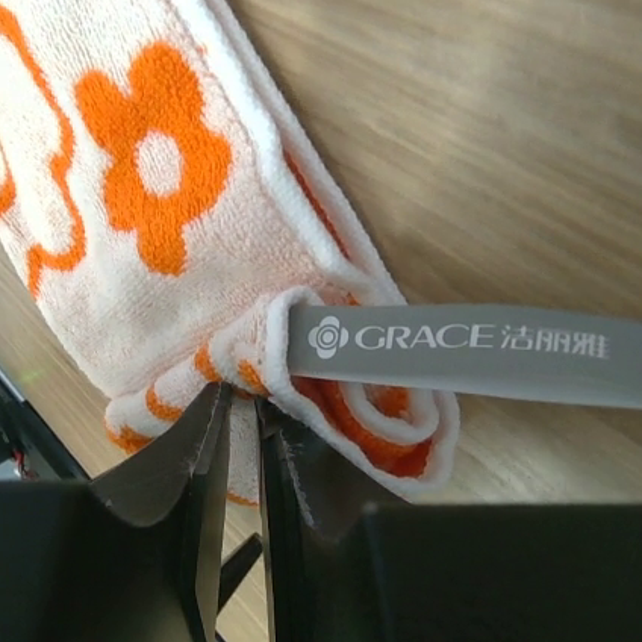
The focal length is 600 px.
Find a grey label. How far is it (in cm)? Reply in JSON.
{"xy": [515, 352], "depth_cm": 8.3}
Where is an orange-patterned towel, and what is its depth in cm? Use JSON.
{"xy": [94, 97], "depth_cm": 15.7}
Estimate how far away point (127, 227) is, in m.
0.17
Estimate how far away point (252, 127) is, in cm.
11.9
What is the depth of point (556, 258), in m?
0.09
